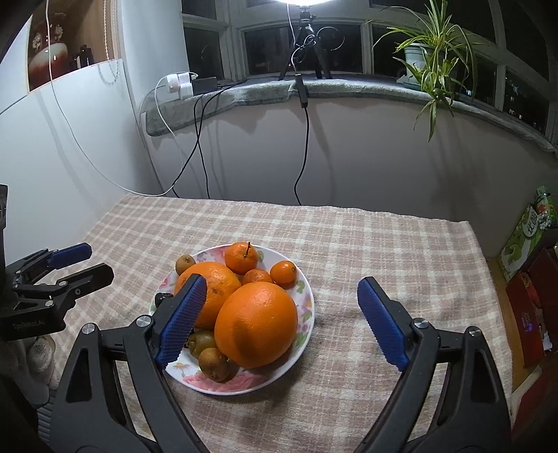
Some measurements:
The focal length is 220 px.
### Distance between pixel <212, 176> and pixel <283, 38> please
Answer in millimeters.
919 mm

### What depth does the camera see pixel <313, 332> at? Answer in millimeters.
199 mm

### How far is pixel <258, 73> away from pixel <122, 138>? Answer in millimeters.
891 mm

